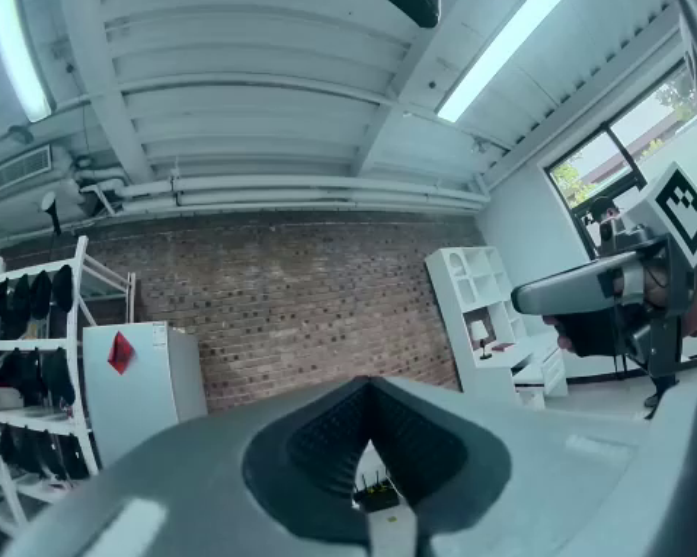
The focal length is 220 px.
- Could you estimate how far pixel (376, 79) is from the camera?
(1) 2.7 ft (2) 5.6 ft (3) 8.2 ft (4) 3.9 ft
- 4
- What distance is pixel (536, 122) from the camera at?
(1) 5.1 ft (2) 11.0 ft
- 1
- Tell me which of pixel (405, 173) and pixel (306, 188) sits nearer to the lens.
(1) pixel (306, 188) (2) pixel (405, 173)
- 1
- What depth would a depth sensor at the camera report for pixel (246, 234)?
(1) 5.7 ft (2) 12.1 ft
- 1
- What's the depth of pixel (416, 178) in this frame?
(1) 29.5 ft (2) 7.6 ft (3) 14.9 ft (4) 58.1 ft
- 2
